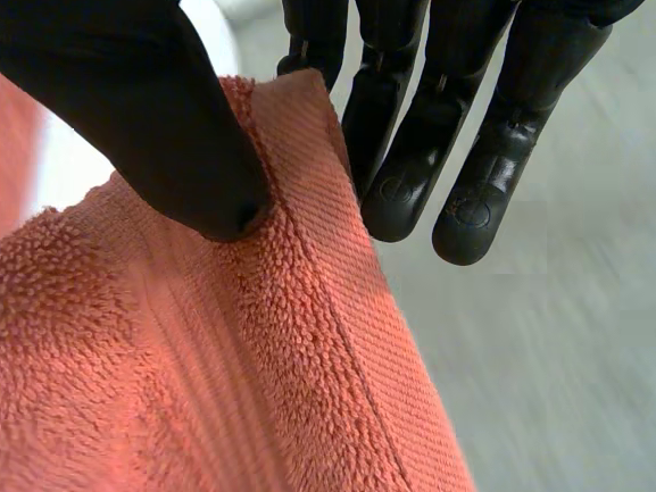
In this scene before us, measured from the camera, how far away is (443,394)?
0.538m

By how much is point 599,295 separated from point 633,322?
4.3 cm

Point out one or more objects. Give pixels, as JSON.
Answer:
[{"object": "towel", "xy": [238, 368]}]

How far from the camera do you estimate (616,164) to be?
0.551 meters

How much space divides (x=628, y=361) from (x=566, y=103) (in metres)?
0.335

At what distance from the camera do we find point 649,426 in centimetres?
46.1

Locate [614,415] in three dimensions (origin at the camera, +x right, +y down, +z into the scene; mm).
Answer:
(306, 181, 474)

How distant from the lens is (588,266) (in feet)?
1.731

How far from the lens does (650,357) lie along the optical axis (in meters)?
0.479

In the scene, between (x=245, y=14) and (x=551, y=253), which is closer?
(x=551, y=253)

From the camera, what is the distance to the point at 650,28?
584 millimetres

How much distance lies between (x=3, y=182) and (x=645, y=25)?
734 millimetres

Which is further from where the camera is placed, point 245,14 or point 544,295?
point 245,14

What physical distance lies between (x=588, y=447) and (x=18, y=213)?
56.3 cm

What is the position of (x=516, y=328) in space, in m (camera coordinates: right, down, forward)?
(0.225, 0.099, 0.533)

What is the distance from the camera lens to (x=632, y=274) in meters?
0.509

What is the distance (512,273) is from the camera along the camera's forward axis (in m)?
0.554
